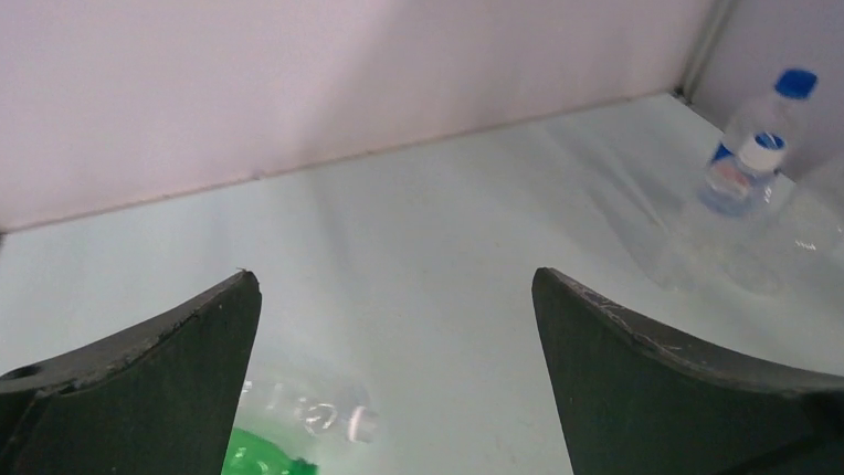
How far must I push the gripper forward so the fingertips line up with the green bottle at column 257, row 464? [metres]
0.013 m
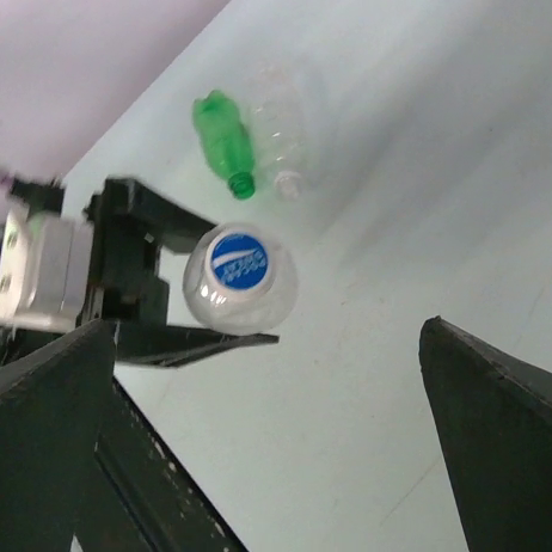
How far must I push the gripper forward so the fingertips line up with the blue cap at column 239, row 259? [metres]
0.058 m
